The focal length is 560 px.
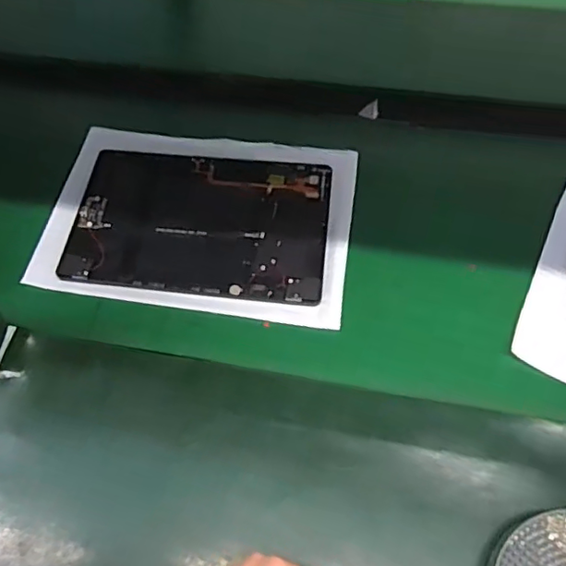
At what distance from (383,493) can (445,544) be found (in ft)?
0.16

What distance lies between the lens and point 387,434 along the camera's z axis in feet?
1.38

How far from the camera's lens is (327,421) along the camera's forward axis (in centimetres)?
42.6

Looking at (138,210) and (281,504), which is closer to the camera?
(281,504)

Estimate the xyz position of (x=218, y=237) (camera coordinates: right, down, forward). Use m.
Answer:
(-0.062, -0.041, 0.510)

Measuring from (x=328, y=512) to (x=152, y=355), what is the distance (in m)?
0.18

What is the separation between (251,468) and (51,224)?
0.954 feet

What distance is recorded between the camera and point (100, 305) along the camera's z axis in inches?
18.54

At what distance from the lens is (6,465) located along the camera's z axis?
398mm

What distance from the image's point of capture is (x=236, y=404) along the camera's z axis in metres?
0.43

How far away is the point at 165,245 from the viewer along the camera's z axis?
0.50 m

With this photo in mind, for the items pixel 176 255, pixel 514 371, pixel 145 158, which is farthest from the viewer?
pixel 145 158

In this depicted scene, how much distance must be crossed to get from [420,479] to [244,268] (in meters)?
0.22

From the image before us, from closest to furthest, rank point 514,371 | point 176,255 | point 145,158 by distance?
point 514,371 < point 176,255 < point 145,158

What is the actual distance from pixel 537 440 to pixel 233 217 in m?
0.31

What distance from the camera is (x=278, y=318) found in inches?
18.49

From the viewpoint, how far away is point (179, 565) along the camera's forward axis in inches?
14.81

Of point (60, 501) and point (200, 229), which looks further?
point (200, 229)

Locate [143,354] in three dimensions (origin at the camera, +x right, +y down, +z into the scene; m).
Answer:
(-0.117, 0.059, 0.451)

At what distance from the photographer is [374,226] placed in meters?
0.52

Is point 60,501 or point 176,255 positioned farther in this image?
point 176,255

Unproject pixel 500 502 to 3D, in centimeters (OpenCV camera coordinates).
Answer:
(14.8, 15.3, 40.0)

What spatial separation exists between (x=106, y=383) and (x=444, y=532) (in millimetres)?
269
